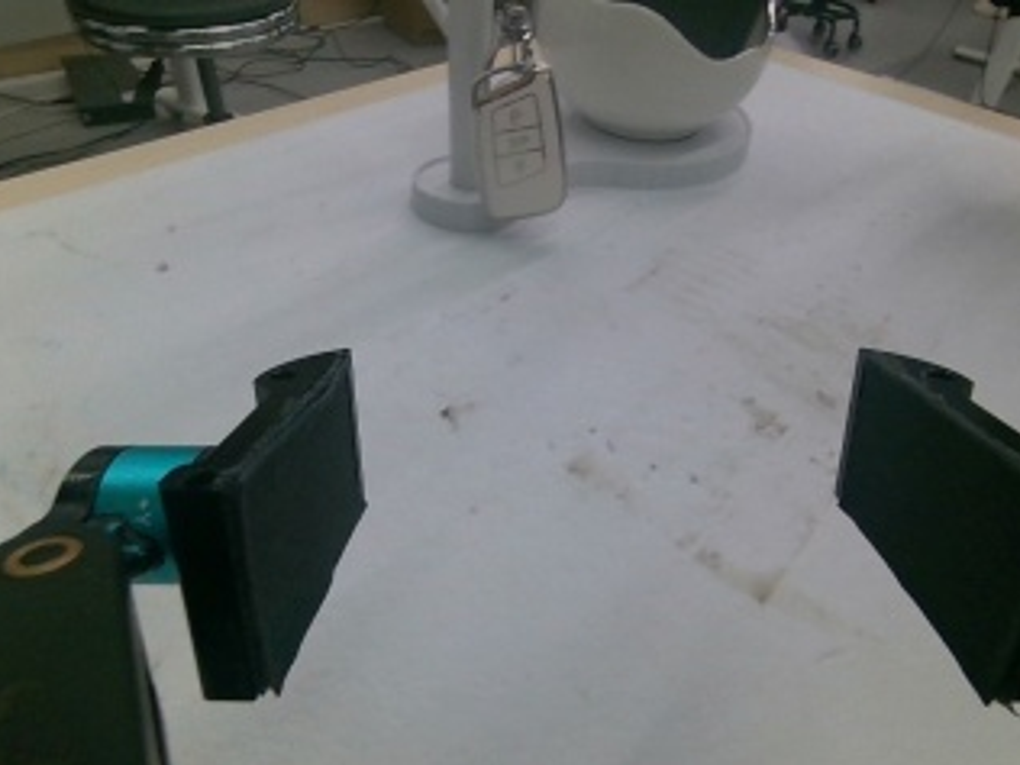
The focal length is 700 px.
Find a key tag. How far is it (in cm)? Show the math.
Position in the image: (521, 166)
Edge pixels: (476, 112), (557, 106)
Size in the image = √((557 − 476)² + (112 − 106)²) = 81 px
Physical size ≈ 3.5 cm
Distance from the camera = focal length × physical size / size in the image = 700 × 3.5 / 81 = 30.2 cm
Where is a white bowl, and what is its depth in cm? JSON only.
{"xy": [647, 88], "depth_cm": 36.4}
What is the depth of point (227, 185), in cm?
36.3
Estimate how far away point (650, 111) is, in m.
0.375
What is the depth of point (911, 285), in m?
0.341
